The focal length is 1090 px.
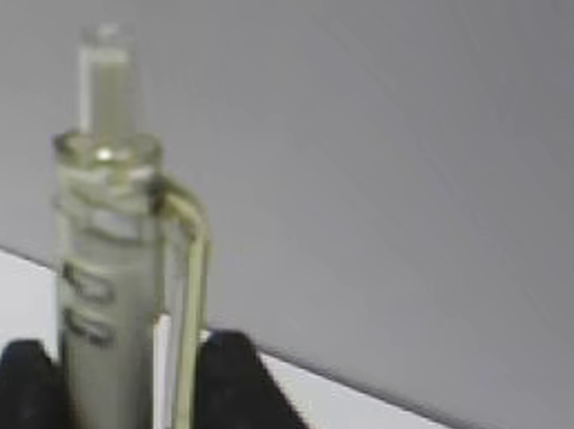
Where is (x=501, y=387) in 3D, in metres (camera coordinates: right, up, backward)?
(0.076, -0.062, -0.407)

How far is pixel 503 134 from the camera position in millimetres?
341

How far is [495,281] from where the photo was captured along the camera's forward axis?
37.8 centimetres

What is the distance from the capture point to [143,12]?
1.157 ft

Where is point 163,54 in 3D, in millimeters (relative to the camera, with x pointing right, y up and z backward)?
(-41, 53, -360)

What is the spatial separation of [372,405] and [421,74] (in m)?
0.14

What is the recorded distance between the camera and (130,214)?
102 millimetres

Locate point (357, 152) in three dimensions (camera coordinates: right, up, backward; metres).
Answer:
(0.023, 0.020, -0.362)

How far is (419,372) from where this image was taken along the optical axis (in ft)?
1.36

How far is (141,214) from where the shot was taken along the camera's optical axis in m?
0.10

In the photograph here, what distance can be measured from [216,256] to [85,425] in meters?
0.30

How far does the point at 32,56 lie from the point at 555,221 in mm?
184

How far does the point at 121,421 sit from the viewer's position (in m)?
0.11

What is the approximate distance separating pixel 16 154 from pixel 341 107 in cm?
13.6

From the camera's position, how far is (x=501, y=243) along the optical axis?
36.7cm

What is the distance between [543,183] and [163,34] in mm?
128

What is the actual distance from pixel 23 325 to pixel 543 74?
21.6 cm

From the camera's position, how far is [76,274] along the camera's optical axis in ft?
0.34
